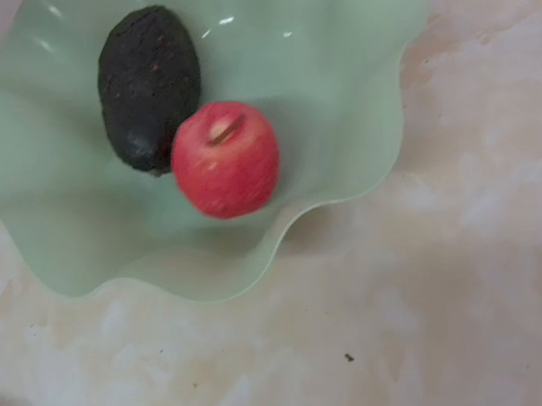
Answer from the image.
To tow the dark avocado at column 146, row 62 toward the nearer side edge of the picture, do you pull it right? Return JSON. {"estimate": "no"}
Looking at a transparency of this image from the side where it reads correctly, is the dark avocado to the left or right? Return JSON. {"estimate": "left"}
